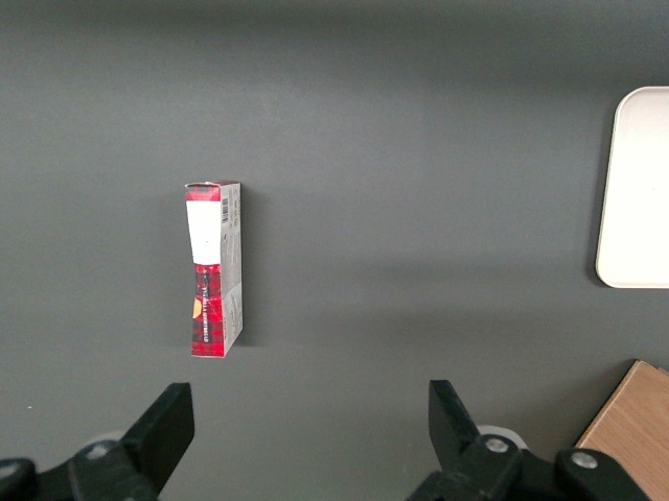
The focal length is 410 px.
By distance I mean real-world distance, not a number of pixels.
(1) Distance between the spot at pixel 438,142 and the spot at pixel 473,429 please
Use a full sentence.
Solution: The real-world distance between the spot at pixel 438,142 and the spot at pixel 473,429 is approximately 18 inches.
(2) Depth of the spot at pixel 473,429 from the viewer? Use a full sentence.
Solution: In this image, the depth of the spot at pixel 473,429 is roughly 4 inches.
(3) distance camera the spot at pixel 30,359
Tell me briefly.
Solution: The depth of the spot at pixel 30,359 is 22 inches.
